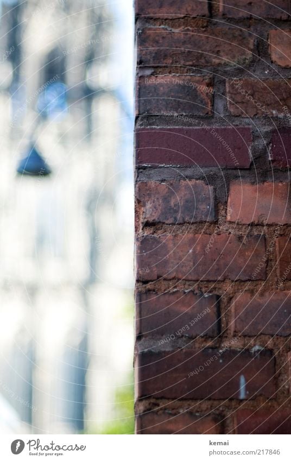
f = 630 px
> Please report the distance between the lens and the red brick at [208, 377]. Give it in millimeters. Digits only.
1084
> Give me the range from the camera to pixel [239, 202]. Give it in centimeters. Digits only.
112.2
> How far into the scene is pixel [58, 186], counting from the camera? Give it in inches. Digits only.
53.2
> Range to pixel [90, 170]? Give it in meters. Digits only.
1.419
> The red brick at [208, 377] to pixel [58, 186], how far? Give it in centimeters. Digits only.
52.8
